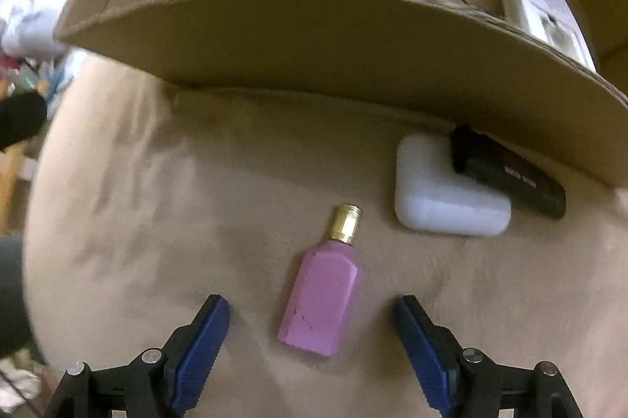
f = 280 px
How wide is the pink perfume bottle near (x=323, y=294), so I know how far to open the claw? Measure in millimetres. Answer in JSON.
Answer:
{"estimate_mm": 24}
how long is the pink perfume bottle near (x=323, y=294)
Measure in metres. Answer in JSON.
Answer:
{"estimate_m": 0.060}
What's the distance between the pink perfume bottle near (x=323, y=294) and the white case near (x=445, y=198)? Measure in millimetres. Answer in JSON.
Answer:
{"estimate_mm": 58}
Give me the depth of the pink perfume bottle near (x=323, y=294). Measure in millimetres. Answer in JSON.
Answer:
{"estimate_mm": 104}
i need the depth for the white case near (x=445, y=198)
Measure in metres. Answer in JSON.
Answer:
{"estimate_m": 0.097}
